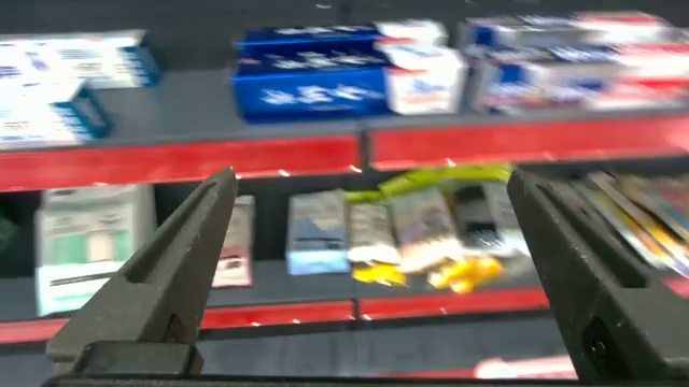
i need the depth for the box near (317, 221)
74.3 centimetres
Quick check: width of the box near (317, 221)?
11.6 centimetres
